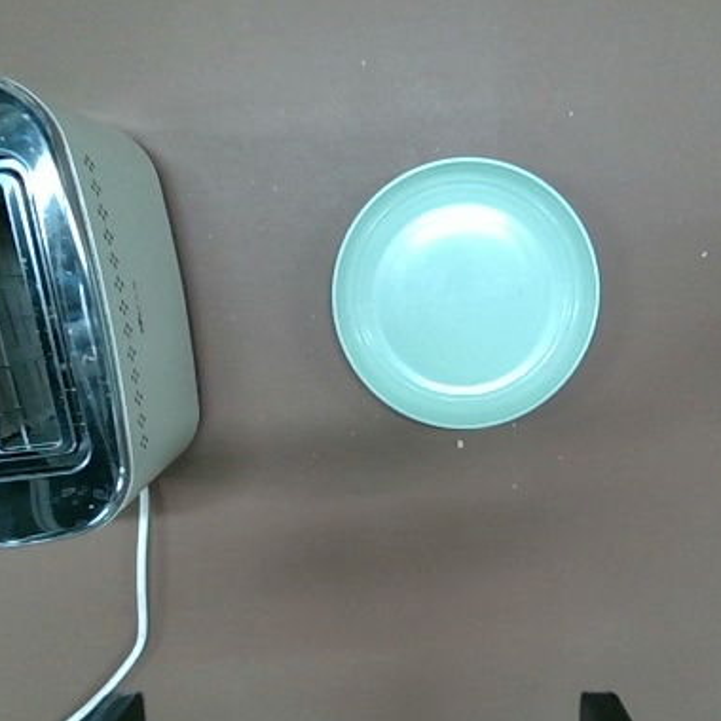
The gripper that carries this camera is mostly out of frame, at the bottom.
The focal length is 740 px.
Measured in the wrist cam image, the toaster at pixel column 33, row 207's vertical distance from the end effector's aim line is 16cm up.
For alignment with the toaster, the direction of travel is left.
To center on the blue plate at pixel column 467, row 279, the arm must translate right.
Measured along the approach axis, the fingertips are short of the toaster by 22cm.
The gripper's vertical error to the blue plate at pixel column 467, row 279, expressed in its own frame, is 14cm up.
